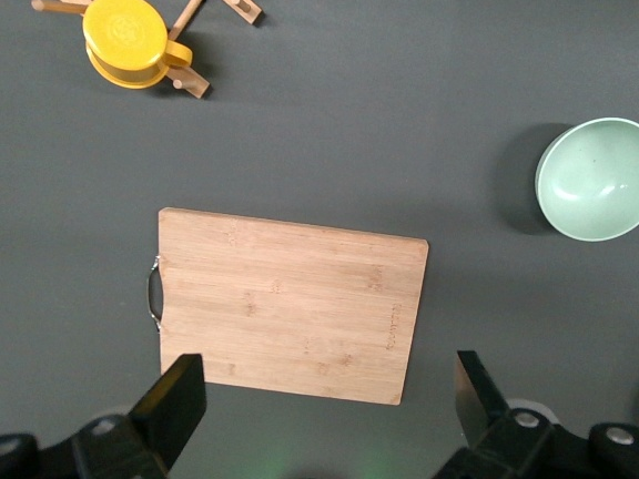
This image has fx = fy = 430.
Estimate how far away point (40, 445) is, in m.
0.635
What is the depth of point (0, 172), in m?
0.523
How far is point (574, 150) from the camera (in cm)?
49.8
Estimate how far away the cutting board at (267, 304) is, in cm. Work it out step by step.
Real size ≈ 32.4 cm
Opposite edges: (164, 291), (413, 323)
Apparent size = √((413 - 164)² + (323 - 291)²) = 251 px
Depth = focal length · real size / apparent size = 430 · 32.4 / 251 = 55.5 cm
